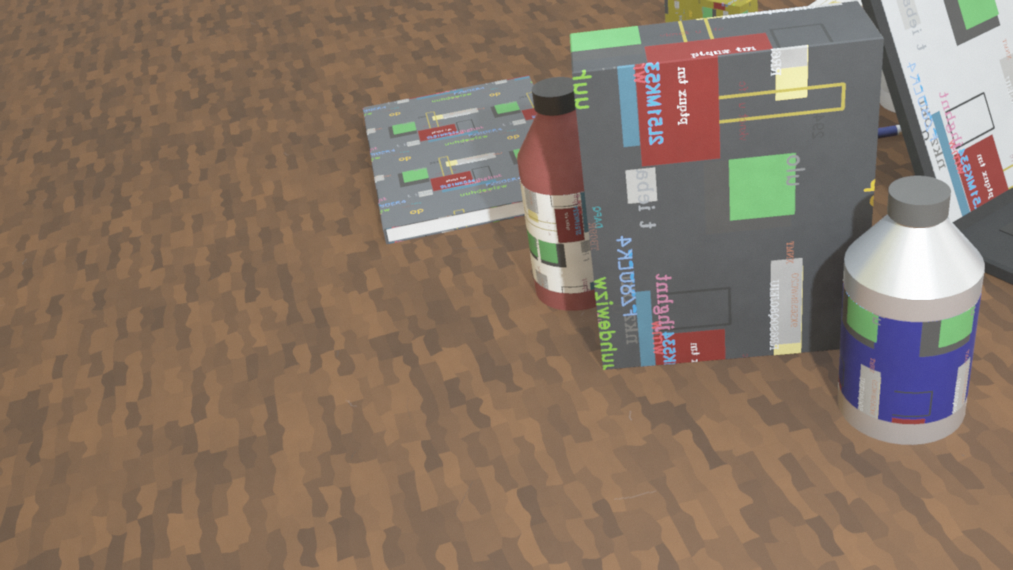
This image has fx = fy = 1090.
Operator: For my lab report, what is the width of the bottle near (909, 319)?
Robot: 6.8 centimetres.
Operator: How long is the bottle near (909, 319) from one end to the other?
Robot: 15.1 centimetres.
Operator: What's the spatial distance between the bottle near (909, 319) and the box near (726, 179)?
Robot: 12.6 centimetres.
